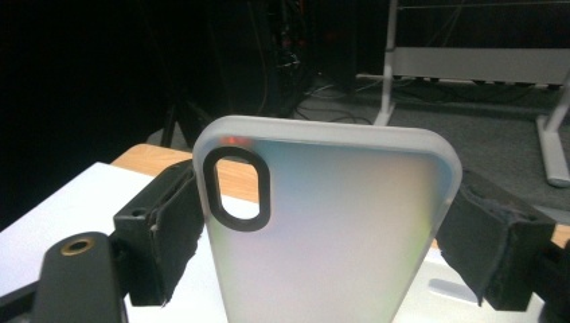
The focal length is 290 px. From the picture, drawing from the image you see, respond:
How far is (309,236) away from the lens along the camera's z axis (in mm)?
86

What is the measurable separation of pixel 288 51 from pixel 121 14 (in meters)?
0.938

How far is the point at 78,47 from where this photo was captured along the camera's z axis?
1.055 metres

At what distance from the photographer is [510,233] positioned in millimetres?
65

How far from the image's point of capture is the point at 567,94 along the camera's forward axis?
119.1 centimetres

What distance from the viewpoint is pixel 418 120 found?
1.613 meters

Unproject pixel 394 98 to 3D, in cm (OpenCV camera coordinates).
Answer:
(68.9, -39.0, 181.2)

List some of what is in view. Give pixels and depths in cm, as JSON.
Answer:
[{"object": "frosted white phone case", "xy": [330, 228], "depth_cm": 8.4}]

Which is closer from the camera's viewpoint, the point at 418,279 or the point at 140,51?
the point at 418,279

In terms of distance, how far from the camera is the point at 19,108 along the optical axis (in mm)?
913

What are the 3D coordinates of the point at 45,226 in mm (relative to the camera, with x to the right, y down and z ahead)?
(-371, 101, 450)

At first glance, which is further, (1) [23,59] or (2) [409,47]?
(2) [409,47]

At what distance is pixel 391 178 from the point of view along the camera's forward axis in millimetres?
74

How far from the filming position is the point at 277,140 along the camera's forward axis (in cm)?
7.2

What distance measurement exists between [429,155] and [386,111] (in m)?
1.663

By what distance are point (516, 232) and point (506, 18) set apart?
185.7 cm

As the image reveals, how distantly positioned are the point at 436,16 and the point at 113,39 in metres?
1.507
